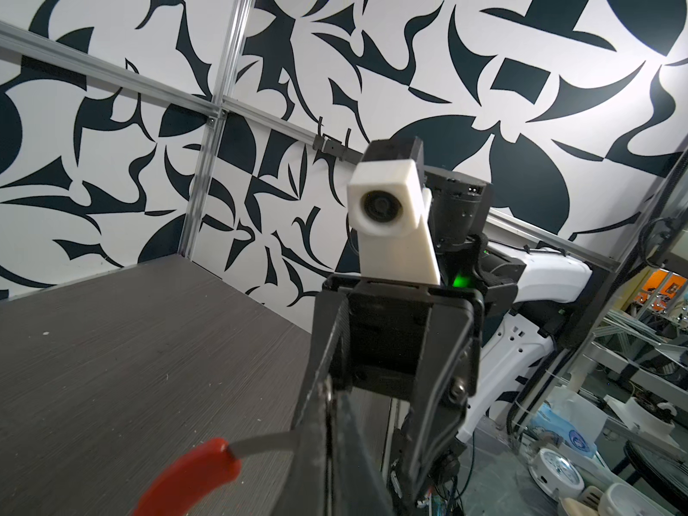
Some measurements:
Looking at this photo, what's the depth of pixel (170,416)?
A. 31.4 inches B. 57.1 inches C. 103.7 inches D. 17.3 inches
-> D. 17.3 inches
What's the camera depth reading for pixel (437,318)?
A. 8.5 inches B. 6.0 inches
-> B. 6.0 inches
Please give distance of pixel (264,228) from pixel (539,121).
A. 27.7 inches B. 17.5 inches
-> A. 27.7 inches
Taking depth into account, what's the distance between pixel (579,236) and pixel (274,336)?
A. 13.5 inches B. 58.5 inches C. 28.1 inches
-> C. 28.1 inches
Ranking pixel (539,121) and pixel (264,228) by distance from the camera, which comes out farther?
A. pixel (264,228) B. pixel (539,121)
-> A. pixel (264,228)
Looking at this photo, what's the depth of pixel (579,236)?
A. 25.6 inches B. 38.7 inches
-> A. 25.6 inches
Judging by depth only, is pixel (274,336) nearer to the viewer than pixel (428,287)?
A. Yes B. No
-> B. No
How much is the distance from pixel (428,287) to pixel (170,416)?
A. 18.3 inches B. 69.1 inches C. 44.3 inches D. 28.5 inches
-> A. 18.3 inches
